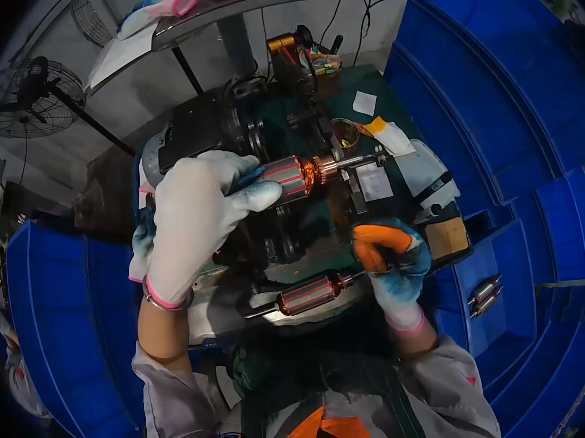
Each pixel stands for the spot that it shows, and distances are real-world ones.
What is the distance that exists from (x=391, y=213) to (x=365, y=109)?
0.253 meters

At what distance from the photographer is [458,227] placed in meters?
0.362

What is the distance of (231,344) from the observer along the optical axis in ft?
1.290

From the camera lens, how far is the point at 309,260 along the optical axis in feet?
1.278

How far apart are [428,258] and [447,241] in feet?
0.809

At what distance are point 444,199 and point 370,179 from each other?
0.575 ft

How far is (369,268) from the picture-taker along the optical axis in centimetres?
19.0

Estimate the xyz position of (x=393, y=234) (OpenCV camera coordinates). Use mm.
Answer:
(87, 14, 180)

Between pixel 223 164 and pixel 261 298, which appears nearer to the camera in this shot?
pixel 223 164

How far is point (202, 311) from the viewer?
1.276 feet

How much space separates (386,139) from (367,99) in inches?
5.24

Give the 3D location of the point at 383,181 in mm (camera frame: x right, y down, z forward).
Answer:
(163, -67, 379)

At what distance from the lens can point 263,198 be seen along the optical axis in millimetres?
196

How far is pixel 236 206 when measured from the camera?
0.182m

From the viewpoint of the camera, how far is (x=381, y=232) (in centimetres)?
18.3

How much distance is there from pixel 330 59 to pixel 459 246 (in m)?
0.457

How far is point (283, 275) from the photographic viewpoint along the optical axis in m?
0.395

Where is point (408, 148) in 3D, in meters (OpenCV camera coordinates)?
(0.237, -0.146, 0.404)

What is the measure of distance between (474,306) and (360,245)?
0.693 metres
